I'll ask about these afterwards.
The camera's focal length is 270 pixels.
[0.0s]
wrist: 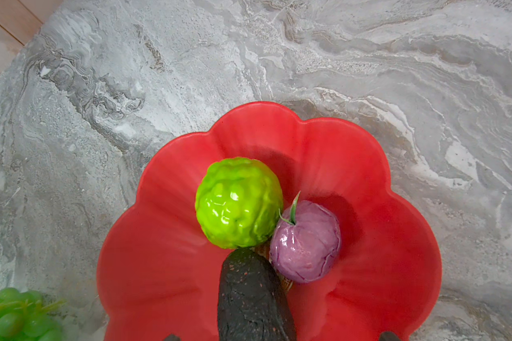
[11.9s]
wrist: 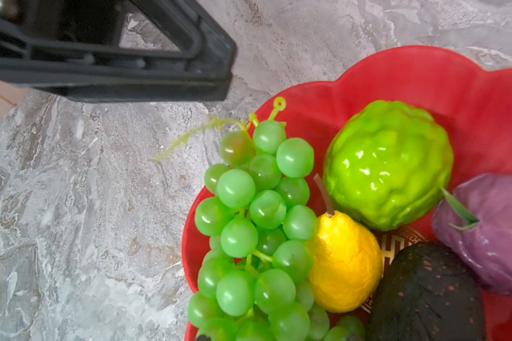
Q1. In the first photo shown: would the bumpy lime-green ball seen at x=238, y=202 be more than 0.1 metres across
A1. no

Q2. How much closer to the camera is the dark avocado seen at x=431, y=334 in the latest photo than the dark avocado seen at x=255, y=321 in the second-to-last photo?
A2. 0.060 metres

